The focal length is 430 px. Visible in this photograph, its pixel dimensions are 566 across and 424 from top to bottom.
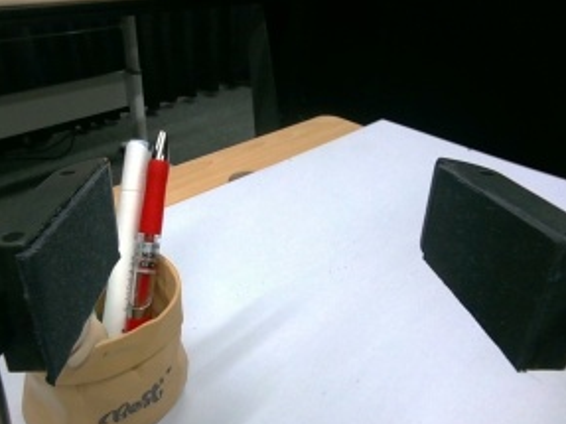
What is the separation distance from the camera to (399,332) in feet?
0.965

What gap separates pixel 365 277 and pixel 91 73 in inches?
77.54

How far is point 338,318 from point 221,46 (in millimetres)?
2427

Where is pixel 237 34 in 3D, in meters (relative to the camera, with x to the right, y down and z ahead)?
(-0.273, -1.057, 2.510)

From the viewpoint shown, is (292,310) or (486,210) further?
(292,310)

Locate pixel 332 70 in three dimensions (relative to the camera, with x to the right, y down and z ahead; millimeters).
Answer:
(153, -453, 1376)

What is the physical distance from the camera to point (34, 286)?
2.69 inches

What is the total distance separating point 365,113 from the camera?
1295 millimetres

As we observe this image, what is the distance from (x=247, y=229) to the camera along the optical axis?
0.379 metres

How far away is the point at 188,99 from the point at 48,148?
34.44 inches

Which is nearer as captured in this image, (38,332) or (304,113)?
(38,332)

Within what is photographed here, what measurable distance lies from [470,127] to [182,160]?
3.963 feet

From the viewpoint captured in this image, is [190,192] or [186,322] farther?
[190,192]

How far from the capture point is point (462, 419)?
0.246 metres

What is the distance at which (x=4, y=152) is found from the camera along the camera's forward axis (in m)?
1.864

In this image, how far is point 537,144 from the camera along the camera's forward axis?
0.911 metres

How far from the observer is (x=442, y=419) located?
244 mm

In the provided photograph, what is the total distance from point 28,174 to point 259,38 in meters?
1.127

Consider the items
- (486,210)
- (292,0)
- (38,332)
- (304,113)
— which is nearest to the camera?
(38,332)

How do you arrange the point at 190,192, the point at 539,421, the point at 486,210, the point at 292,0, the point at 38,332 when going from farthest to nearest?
the point at 292,0
the point at 190,192
the point at 539,421
the point at 486,210
the point at 38,332

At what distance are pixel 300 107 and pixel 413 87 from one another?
17.39 inches

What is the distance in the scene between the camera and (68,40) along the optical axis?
177.1 centimetres

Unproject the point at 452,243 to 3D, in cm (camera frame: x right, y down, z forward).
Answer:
(4.0, 0.7, 10.6)
